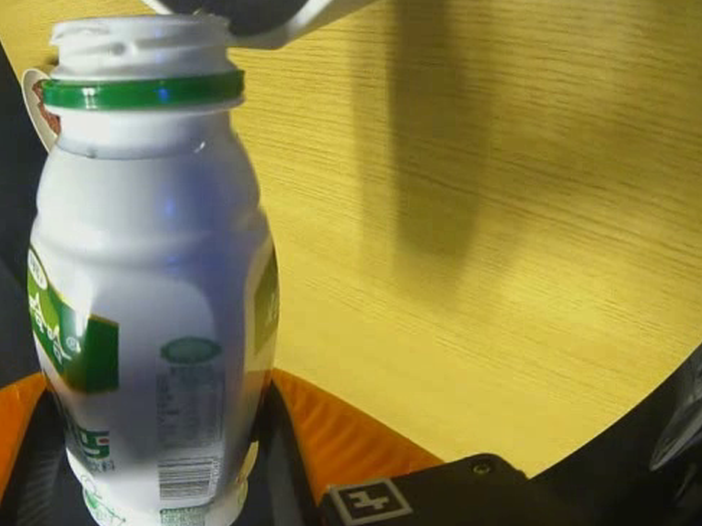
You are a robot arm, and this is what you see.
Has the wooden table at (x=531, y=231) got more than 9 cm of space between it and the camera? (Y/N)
Y
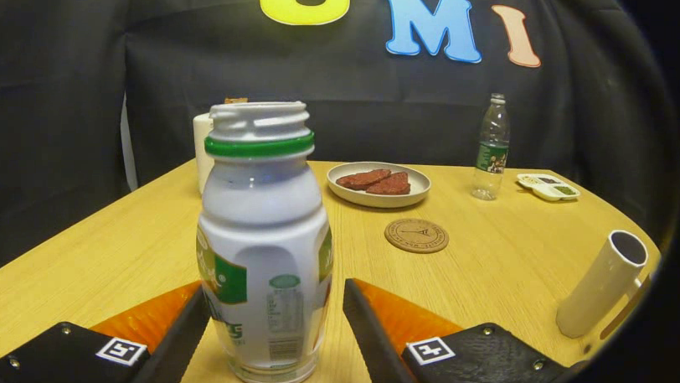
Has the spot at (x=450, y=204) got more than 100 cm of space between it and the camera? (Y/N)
N
